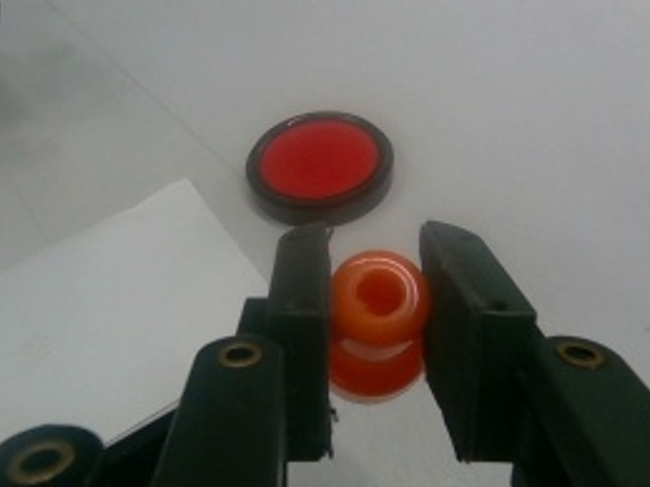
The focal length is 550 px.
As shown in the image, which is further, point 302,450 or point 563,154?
point 563,154

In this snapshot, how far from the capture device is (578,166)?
25.0cm

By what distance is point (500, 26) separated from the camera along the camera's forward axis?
0.338m

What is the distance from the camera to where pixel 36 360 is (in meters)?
0.213

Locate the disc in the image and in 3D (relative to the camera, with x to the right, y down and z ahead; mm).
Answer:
(322, 164), at (-1, -37, 252)

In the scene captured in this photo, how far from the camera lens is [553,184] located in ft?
0.800

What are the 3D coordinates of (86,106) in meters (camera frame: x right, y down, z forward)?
(-0.144, -0.083, 0.328)

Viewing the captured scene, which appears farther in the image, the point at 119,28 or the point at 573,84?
the point at 119,28

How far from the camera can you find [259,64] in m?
0.338

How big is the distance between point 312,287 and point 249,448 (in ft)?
0.104

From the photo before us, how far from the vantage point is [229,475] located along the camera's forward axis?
0.168 ft

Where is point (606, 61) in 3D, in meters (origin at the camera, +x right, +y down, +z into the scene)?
(0.157, -0.102, 0.301)

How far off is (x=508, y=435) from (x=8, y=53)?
0.425 meters

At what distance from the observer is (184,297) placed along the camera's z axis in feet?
0.739

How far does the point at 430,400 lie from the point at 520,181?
11.6 cm

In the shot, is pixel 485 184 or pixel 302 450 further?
pixel 485 184

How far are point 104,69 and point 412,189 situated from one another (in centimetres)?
23.0

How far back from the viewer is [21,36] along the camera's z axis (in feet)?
1.306
